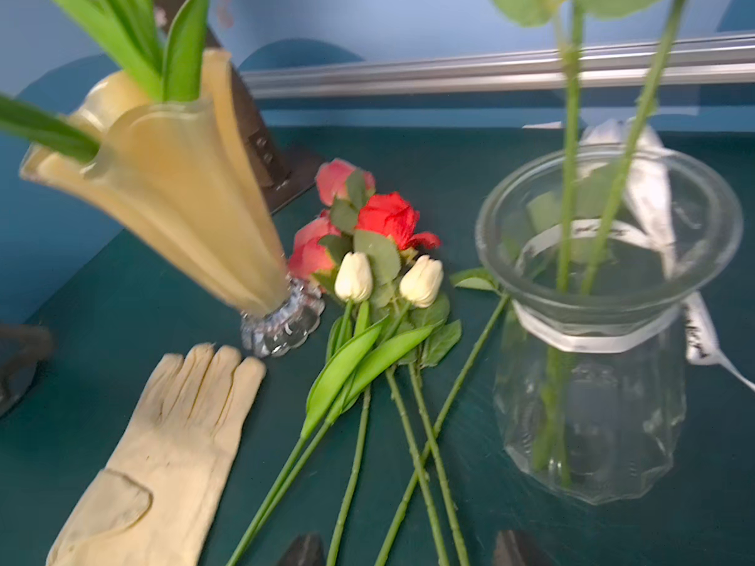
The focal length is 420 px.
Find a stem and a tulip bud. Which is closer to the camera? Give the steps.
Stem: pixel (419, 465), depth ≈ 31.6 cm
Tulip bud: pixel (422, 279), depth ≈ 39.2 cm
Depths: 31.6 < 39.2
Closer: stem
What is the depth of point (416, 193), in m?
0.542
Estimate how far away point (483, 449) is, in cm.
31.7
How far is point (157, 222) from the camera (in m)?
0.292
